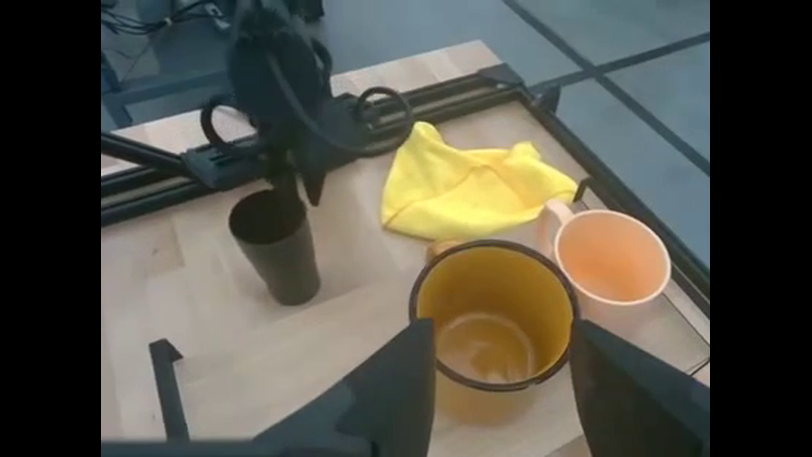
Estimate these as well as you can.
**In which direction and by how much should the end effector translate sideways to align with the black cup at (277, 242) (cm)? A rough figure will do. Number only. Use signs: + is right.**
-20

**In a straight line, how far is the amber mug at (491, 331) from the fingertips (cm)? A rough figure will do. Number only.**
30

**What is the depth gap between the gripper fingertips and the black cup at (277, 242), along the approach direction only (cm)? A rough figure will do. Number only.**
36

